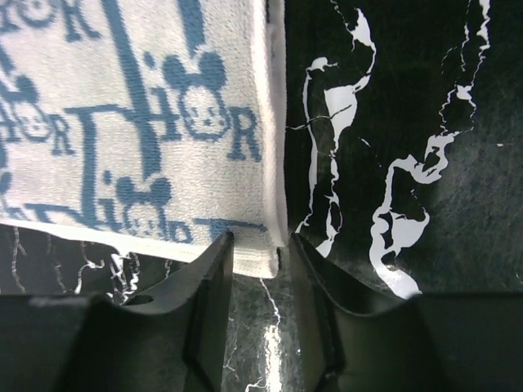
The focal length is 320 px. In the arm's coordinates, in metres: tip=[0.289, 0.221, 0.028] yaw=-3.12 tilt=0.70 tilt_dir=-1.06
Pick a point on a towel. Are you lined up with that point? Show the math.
Towel: pixel (142, 108)
Where the gripper would land, going straight down: (264, 237)
Gap right in the picture ≈ -0.057 m
Gap up in the picture ≈ 0.060 m
Picture right, in the arm's axes = (cos(yaw), sin(yaw)) = (cos(-3.12), sin(-3.12)) = (-1.000, -0.022)
Picture up, in the arm's axes = (-sin(yaw), cos(yaw)) = (0.022, -1.000)
Move = gap right · picture right + gap up · picture up = -0.057 · (-1.000, -0.022) + 0.060 · (0.022, -1.000) = (0.058, -0.059) m
Goal = tip + move = (0.289, 0.221) + (0.058, -0.059) = (0.347, 0.162) m
Distance to move = √(0.058² + (-0.059)²) = 0.083 m
Lined up (within 0.02 m)? 0.083 ≥ 0.02, so no
